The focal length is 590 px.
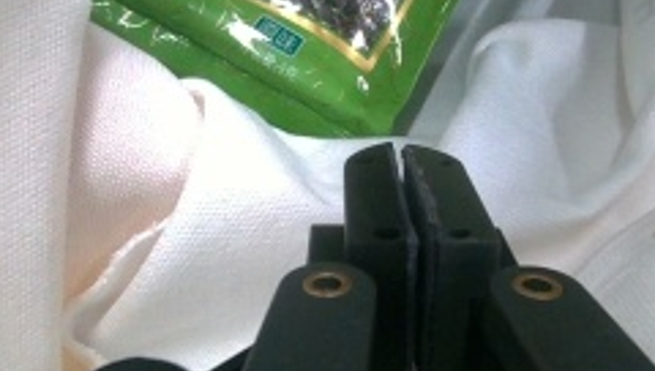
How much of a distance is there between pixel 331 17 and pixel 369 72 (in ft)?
0.06

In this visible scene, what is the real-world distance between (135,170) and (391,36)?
7.7cm

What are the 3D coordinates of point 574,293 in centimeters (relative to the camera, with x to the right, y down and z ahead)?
(3.1, 1.4, 7.2)

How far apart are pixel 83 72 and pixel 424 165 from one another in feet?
0.22

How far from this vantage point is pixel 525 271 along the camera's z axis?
3.05 inches

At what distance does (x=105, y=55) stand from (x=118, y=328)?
5.3 cm

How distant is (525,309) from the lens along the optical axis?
0.07 m

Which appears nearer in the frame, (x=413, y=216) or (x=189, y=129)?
(x=413, y=216)

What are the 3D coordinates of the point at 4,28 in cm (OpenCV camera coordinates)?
(-5.2, -2.5, 9.8)

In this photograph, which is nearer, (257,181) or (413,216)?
(413,216)

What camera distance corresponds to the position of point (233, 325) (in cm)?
11.0

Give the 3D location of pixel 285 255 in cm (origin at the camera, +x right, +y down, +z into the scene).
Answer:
(-0.7, 1.2, 10.6)

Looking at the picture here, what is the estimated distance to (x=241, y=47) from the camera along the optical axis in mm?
151

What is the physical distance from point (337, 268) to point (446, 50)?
0.390ft

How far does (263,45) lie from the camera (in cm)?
15.2

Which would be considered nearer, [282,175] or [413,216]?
[413,216]

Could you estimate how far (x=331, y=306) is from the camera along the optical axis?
0.07 meters

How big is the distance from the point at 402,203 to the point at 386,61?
0.07 meters

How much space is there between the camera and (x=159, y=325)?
0.364 feet

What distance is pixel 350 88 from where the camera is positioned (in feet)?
0.50

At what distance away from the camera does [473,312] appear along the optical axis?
79 millimetres
